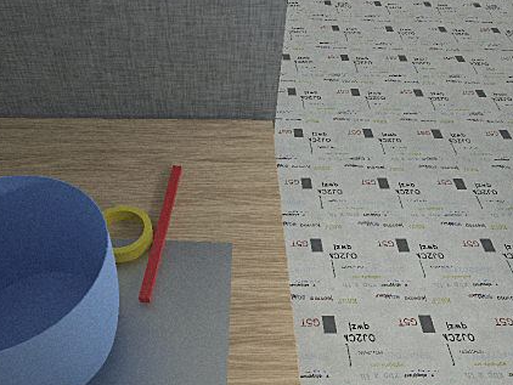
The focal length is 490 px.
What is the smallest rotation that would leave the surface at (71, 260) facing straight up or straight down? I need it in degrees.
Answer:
78°
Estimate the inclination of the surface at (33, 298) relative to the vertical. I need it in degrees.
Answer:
90°
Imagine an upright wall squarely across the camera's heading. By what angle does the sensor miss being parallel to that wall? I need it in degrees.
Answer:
47°
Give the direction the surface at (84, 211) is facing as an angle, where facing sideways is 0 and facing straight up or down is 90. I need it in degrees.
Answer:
1°
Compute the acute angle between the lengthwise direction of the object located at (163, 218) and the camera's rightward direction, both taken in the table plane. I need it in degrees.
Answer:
86°
